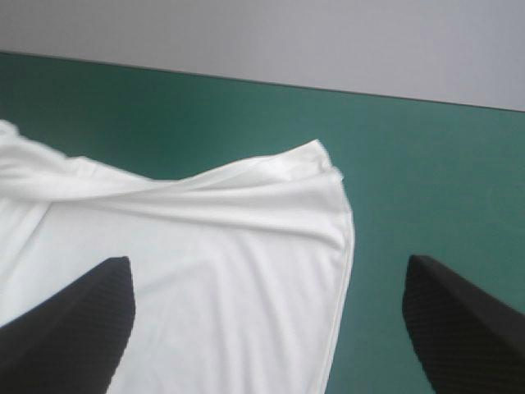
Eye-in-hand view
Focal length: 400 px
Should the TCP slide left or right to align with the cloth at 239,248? Left
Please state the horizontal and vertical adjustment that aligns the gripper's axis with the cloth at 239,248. Left 25 millimeters, then down 145 millimeters
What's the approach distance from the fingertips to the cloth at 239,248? 266 millimeters
